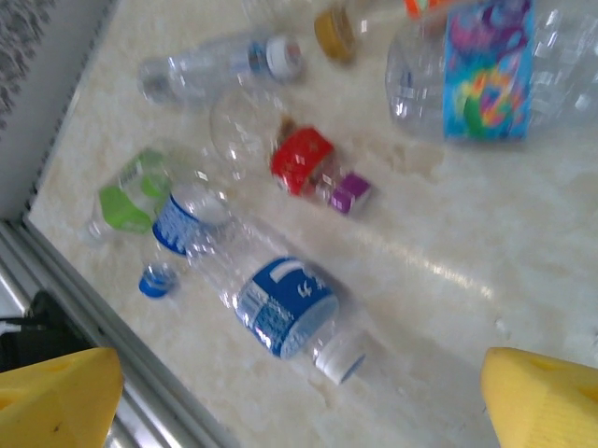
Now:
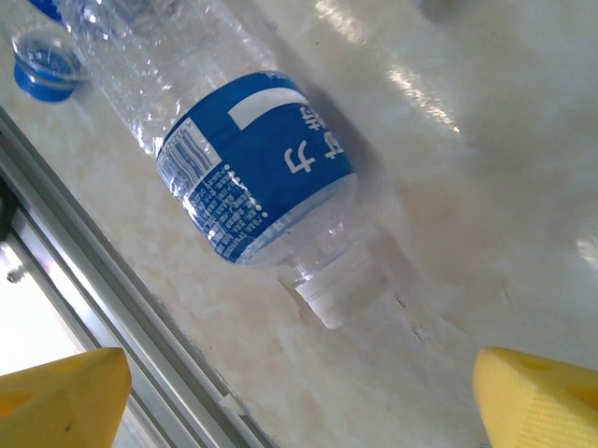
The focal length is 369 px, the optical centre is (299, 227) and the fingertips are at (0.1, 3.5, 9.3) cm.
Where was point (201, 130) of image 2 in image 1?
[257, 285]
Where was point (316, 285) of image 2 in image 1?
[324, 355]
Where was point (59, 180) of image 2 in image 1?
[152, 355]
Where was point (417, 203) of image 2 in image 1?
[375, 309]
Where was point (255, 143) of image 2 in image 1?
[283, 286]
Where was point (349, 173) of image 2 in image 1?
[330, 293]
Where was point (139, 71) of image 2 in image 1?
[225, 265]
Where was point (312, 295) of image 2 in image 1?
[324, 363]
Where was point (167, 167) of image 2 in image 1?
[242, 307]
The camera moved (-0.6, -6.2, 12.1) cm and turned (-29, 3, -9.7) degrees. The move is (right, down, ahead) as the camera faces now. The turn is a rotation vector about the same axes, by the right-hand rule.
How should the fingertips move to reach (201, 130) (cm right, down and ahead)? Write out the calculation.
Match in image 1: (257, 285)
Lens distortion: small
Corrected for the turn = (257, 285) rotated by (29, -3, 9.7) degrees = (241, 82)
Parallax in y = 82 - 130 = -48 px
Pixels from centre = 82 - 227 = -145 px
Depth = (focal length * move down - pixels from centre * move ahead) / parallax = (369 * (-6.2) - (-145) * 12.1) / (-48) = (-2287.8 - (-1754.5)) / (-48) = -533.3 / (-48) = 11.1 cm
Right of the camera = (x - centre x) * depth / focal length = (201 - 299) * 11.1 / 369 = -2.9 cm
Down from the camera = (y - centre y) * depth / focal length = (130 - 227) * 11.1 / 369 = -2.9 cm
Offset = (right, down, depth) - fingertips = (-2.9, -2.9, 11.1) - (0.1, 3.5, 9.3) = (-3.0, -6.4, 1.8) cm
Is that point where the fingertips would close? no
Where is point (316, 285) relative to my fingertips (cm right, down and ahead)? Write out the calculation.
Match in image 1: (324, 355)
Lens distortion: small
Corrected for the turn = (324, 355) rotated by (29, -3, 9.7) degrees = (298, 164)
Parallax in y = 164 - 285 = -121 px
Pixels from centre = 164 - 227 = -63 px
Depth = (focal length * move down - pixels from centre * move ahead) / parallax = (369 * (-6.2) - (-63) * 12.1) / (-121) = (-2287.8 - (-762.3)) / (-121) = -1525.5 / (-121) = 12.6 cm
Right of the camera = (x - centre x) * depth / focal length = (316 - 299) * 12.6 / 369 = 0.6 cm
Down from the camera = (y - centre y) * depth / focal length = (285 - 227) * 12.6 / 369 = 2.0 cm
Offset = (right, down, depth) - fingertips = (0.6, 2.0, 12.6) - (0.1, 3.5, 9.3) = (0.5, -1.5, 3.3) cm
Is that point where the fingertips would close? no
